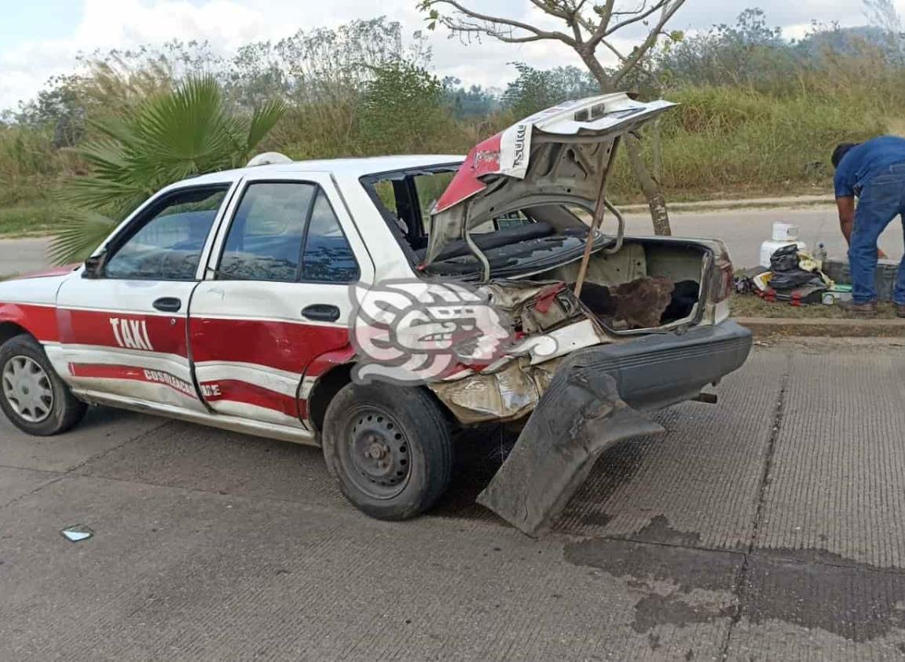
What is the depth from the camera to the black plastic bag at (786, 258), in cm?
764.8
